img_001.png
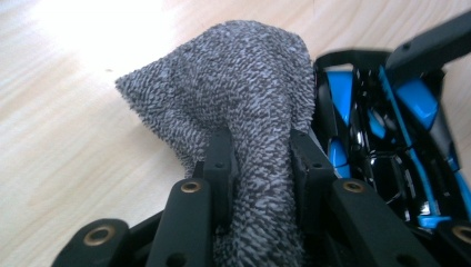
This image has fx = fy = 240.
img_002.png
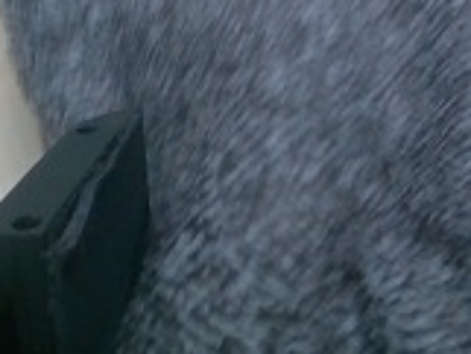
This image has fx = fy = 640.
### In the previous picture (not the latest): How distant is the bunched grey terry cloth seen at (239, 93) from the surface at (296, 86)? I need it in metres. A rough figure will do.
The distance is about 0.03m.

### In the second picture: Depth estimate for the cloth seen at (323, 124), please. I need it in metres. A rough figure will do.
Roughly 0.10m.

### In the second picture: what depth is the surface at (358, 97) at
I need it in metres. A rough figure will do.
Around 0.10m.

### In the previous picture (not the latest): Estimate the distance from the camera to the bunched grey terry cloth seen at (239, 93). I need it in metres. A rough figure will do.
The camera is 0.09m from the bunched grey terry cloth seen at (239, 93).

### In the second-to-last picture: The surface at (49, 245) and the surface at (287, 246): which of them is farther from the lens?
That would be the surface at (49, 245).

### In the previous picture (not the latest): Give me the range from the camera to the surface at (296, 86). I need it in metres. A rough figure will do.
Approximately 0.10m.

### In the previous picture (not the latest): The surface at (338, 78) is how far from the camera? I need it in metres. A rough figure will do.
It's about 0.13m away.

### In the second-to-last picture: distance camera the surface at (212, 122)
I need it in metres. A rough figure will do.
0.10m or so.

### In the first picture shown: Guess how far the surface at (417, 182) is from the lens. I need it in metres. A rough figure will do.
I'd say 0.10m.

